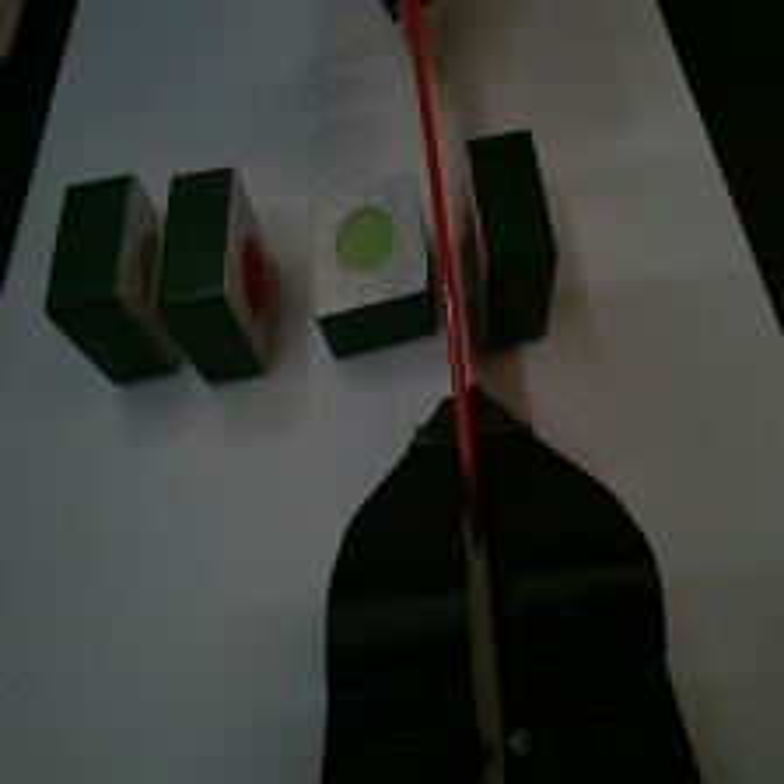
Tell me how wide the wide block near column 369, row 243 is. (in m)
about 0.032 m
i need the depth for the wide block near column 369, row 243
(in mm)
about 153 mm
